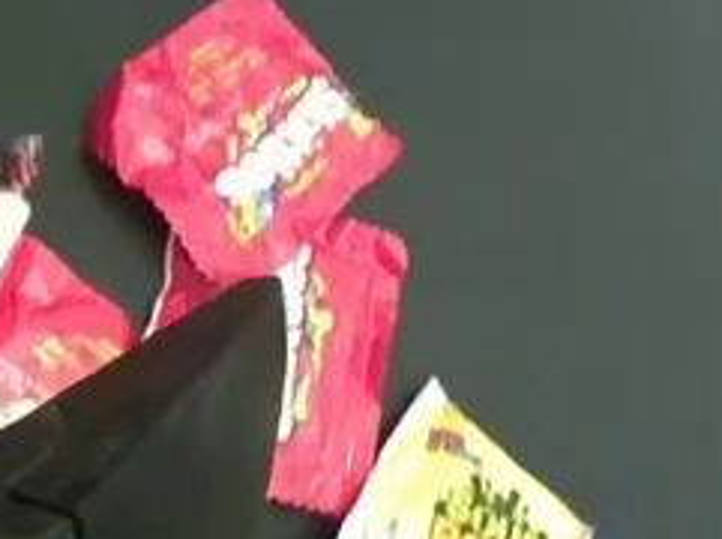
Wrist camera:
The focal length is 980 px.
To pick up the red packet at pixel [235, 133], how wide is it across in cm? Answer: 7.1
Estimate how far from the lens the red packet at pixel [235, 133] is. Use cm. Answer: 27.9
